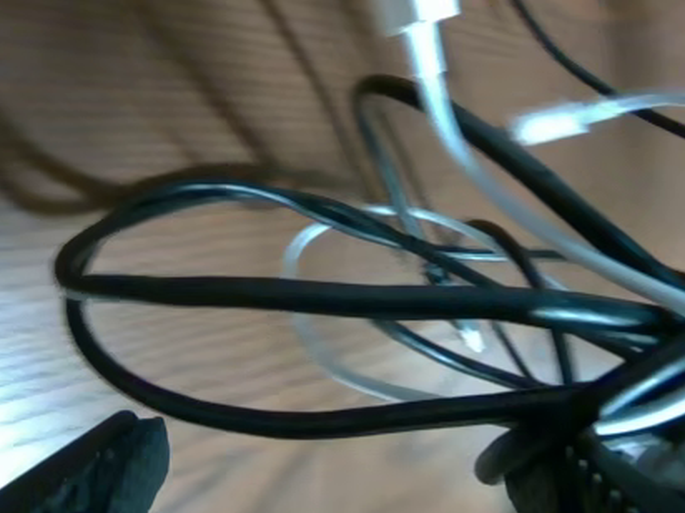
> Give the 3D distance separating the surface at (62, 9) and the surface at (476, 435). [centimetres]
roughly 32.0 centimetres
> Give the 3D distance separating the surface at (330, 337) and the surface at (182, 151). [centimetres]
roughly 10.1 centimetres
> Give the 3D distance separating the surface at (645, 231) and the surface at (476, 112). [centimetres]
roughly 34.5 centimetres
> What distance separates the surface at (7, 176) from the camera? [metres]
roughly 0.130 metres
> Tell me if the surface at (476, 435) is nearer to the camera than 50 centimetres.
yes
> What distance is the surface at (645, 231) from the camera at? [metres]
roughly 0.526 metres
